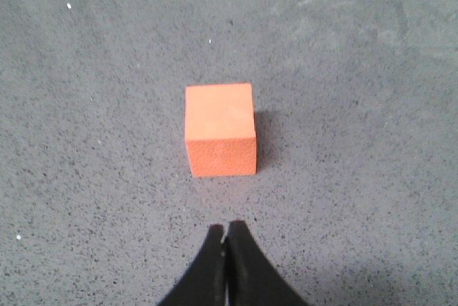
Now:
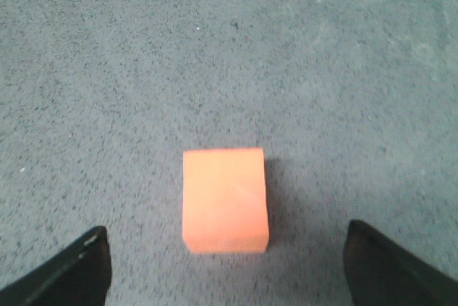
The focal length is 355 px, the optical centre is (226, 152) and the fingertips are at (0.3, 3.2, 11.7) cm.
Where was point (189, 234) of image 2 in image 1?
[190, 139]
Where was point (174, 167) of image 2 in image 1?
[178, 118]
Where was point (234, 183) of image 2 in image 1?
[227, 105]
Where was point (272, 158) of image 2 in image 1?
[261, 110]
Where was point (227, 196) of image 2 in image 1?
[222, 113]
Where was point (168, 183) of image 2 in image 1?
[174, 130]
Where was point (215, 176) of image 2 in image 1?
[212, 101]
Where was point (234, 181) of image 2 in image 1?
[227, 104]
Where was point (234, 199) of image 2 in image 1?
[227, 115]
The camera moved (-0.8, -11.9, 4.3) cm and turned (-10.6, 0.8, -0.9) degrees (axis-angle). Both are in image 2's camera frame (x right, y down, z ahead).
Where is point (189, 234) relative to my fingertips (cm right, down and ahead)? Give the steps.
Match in image 1: (190, 139)
Lens distortion: small
With the camera's turn undone = (190, 139) rotated by (10.6, -0.8, 0.9) degrees = (185, 71)
Parallax in y = 71 - 234 = -163 px
Pixels from centre = 71 - 152 = -81 px
Depth = (focal length × move down - pixels from centre × move ahead) / parallax = (355 × (-11.9) - (-81) × 4.3) / (-163) = (-4224.5 - (-348.3)) / (-163) = -3876.2 / (-163) = 23.8 cm
Right of the camera = (x - centre x) × depth / focal length = (189 - 226) × 23.8 / 355 = -2.5 cm
Down from the camera = (y - centre y) × depth / focal length = (234 - 152) × 23.8 / 355 = 5.5 cm
From the fingertips = (right, down, depth) - fingertips = (-2.5, 5.5, 23.8) - (0.3, 3.2, 11.7) = (-2.8, 2.3, 12.1) cm
Between the fingers? no
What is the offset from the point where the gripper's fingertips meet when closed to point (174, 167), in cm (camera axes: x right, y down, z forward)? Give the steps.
Match in image 1: (178, 118)
Lens distortion: small
With the camera's turn undone = (178, 118) rotated by (10.6, -0.8, 0.9) degrees = (172, 49)
Parallax in y = 49 - 167 = -118 px
Pixels from centre = 49 - 152 = -103 px
Depth = (focal length × move down - pixels from centre × move ahead) / parallax = (355 × (-11.9) - (-103) × 4.3) / (-118) = (-4224.5 - (-442.9)) / (-118) = -3781.6 / (-118) = 32.0 cm
Right of the camera = (x - centre x) × depth / focal length = (174 - 226) × 32.0 / 355 = -4.7 cm
Down from the camera = (y - centre y) × depth / focal length = (167 - 152) × 32.0 / 355 = 1.4 cm
From the fingertips = (right, down, depth) - fingertips = (-4.7, 1.4, 32.0) - (0.3, 3.2, 11.7) = (-5.0, -1.8, 20.3) cm
Between the fingers? no
